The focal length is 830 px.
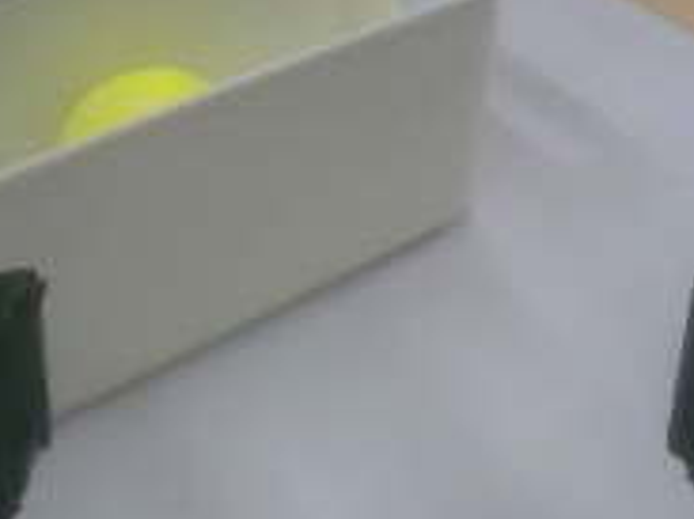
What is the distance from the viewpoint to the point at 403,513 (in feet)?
0.73

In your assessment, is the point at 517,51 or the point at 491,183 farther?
the point at 517,51

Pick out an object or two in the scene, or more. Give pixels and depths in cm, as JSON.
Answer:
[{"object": "white bin", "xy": [278, 164], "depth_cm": 22.6}]

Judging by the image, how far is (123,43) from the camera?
0.896ft

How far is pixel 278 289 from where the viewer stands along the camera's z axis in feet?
0.85

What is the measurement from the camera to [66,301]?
0.21 metres

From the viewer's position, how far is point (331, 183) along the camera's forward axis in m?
0.24

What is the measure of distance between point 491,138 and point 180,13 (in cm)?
13.0

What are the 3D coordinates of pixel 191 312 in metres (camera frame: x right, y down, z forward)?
(-0.047, 0.016, 0.244)

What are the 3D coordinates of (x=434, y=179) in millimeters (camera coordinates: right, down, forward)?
(27, -26, 267)

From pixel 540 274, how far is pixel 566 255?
13 millimetres

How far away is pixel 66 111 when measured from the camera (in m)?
0.27

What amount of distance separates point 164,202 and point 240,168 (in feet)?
0.07

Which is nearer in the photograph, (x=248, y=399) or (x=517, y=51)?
(x=248, y=399)

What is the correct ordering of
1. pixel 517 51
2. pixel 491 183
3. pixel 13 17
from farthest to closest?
pixel 517 51 > pixel 491 183 > pixel 13 17

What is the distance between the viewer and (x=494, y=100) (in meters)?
0.35

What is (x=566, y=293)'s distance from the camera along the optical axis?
0.27 m

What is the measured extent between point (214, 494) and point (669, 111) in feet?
0.76
